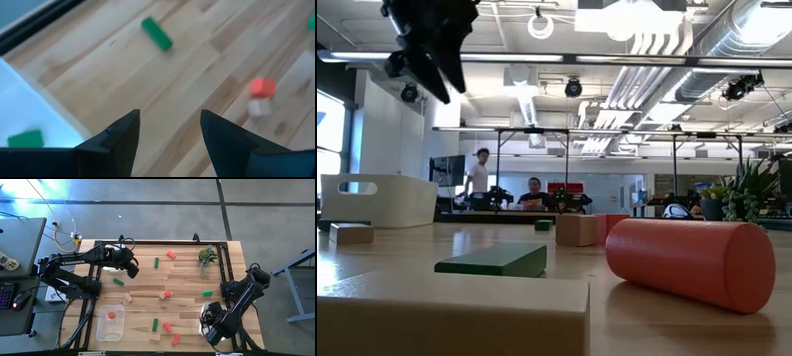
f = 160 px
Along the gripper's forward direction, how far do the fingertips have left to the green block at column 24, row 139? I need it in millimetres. In the pointing direction, the distance still to close between the jaws and the green block at column 24, row 139 is 105 mm.
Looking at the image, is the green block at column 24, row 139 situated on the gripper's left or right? The green block at column 24, row 139 is positioned to the gripper's left.
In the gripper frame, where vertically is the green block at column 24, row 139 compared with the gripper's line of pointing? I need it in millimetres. The up/down move of the end effector in its own frame that lines it up with the green block at column 24, row 139 is 99 mm down.
